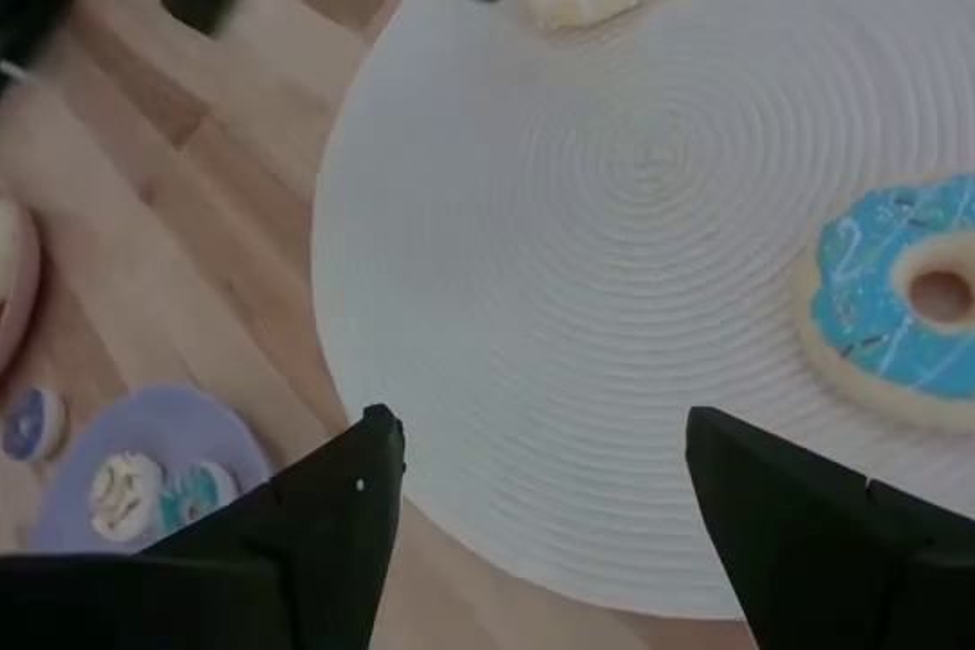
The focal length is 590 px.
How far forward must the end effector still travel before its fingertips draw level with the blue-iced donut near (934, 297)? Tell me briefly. About 8.4 cm along the axis.
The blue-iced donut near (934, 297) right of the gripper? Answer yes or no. yes
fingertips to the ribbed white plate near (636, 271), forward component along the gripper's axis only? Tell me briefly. Approx. 14.0 cm.
